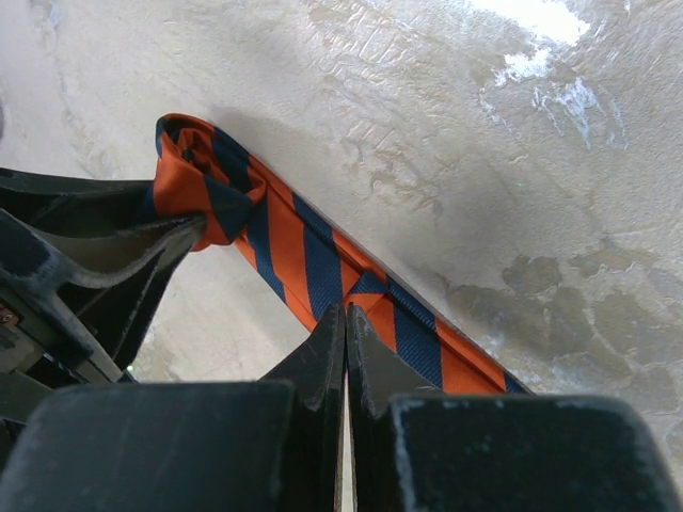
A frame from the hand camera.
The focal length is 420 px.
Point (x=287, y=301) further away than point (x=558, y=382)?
Yep.
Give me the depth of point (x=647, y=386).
Approx. 13.7 centimetres.
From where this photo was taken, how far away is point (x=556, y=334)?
Approx. 15.0 centimetres.
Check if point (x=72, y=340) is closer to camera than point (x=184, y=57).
Yep.
